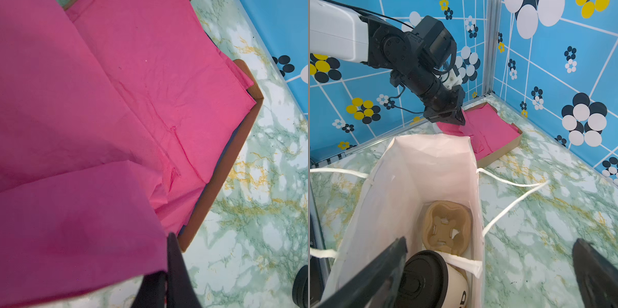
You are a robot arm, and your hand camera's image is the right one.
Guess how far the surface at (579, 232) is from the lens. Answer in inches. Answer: approximately 16.3 in
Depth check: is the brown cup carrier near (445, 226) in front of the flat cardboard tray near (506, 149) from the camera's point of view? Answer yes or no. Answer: yes
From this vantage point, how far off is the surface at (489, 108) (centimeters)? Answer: approximately 66.4 cm
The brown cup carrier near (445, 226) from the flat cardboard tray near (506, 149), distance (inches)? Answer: approximately 11.4 in
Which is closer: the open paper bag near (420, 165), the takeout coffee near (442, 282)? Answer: the takeout coffee
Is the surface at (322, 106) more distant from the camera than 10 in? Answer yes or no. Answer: yes
